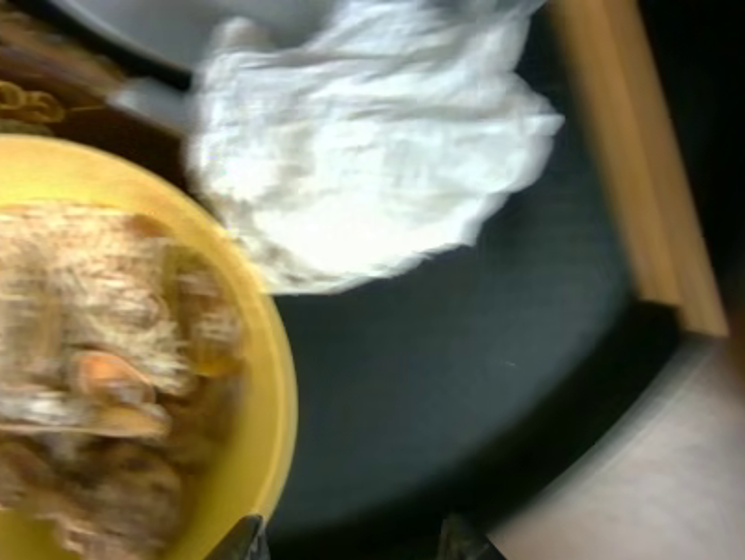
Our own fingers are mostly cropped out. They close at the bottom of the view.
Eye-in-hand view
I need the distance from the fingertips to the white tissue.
0.079m
